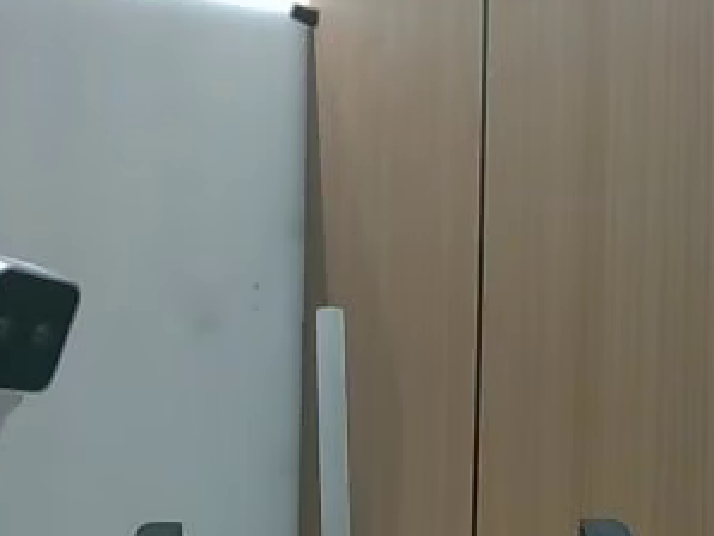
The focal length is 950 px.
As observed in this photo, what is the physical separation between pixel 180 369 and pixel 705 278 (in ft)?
1.90

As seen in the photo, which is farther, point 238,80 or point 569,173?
point 238,80

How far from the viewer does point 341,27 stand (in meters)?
0.90

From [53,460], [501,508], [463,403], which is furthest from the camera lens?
[53,460]

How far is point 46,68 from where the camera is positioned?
0.86 m

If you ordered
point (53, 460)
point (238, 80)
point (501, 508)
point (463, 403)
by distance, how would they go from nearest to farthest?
point (501, 508) → point (463, 403) → point (53, 460) → point (238, 80)

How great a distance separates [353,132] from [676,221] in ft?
1.42

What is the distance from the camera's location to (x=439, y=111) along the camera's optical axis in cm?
71.5

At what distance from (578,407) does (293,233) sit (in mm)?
475

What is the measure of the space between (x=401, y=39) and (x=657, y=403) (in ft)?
1.33

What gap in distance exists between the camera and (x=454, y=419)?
26.84 inches

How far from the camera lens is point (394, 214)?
78.2cm

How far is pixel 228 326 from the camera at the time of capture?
0.94 m

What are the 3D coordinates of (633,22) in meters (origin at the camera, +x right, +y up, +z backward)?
(0.146, 0.129, -0.516)

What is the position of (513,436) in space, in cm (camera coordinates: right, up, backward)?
(10.1, -11.0, -60.7)

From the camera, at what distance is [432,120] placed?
72.3 cm

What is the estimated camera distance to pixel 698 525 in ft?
1.49

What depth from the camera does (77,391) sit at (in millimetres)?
879

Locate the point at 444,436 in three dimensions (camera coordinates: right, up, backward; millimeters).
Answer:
(64, -125, -692)

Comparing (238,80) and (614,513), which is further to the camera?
(238,80)

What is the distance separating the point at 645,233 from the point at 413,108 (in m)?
0.29

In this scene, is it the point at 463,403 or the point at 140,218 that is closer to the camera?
the point at 463,403

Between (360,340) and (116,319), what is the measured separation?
0.787 feet
